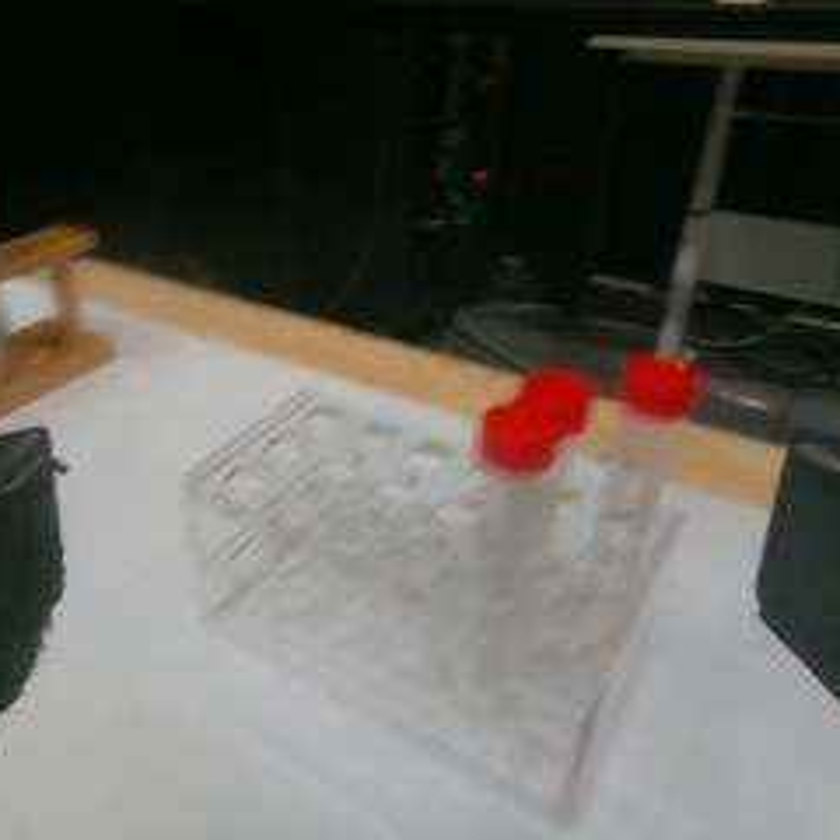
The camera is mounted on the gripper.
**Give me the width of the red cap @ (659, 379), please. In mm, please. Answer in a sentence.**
I'd estimate 20 mm.

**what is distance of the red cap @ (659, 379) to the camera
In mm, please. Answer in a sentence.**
It's roughly 214 mm from the lens.

